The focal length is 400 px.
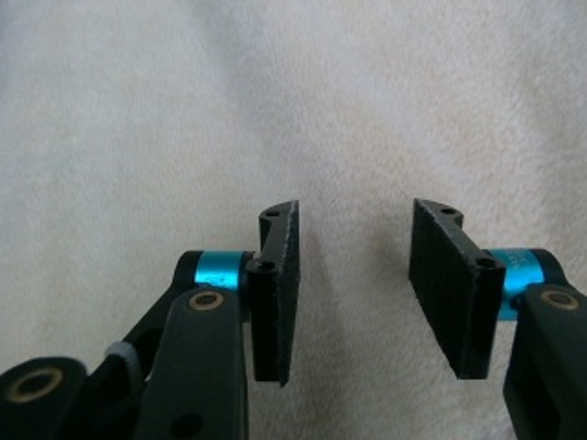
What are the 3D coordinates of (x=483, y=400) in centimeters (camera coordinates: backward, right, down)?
(-11.7, 5.8, 5.5)

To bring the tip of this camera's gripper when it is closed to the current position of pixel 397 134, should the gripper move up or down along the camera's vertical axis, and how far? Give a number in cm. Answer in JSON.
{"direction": "up", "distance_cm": 4.3}

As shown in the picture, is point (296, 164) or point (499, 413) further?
point (296, 164)

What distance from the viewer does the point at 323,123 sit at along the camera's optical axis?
0.165m

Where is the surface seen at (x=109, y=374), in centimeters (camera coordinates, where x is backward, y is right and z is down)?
(-6.3, -2.9, 2.4)

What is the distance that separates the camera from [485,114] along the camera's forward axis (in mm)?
158

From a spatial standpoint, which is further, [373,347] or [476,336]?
[373,347]

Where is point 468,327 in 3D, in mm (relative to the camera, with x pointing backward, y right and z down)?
(-77, 35, 21)

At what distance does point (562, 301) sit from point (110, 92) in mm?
201

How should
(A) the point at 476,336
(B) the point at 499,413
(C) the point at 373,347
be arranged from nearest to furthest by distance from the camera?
(A) the point at 476,336, (B) the point at 499,413, (C) the point at 373,347

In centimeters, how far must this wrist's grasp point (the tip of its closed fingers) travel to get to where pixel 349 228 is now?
4.3

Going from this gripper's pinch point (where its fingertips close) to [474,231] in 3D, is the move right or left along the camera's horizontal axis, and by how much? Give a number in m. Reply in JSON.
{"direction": "right", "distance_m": 0.053}

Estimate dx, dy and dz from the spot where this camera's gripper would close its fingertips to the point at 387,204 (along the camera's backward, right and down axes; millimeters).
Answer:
(-41, 22, -15)

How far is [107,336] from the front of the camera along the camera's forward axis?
15.9cm

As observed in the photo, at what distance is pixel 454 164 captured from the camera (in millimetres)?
154

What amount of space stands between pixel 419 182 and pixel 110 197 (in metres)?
0.131

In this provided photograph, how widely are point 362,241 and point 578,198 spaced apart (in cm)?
8.2

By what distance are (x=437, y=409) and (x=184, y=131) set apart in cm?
15.1

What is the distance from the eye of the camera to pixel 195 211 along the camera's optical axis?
167 mm

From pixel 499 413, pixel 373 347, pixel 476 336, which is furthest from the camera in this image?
pixel 373 347

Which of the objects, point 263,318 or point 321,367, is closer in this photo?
point 263,318

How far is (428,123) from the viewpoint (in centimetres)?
16.0

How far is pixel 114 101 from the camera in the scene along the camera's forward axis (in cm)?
19.4

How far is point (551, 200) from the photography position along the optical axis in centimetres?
14.5

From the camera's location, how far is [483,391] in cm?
11.7

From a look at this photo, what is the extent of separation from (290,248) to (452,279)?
0.036 m
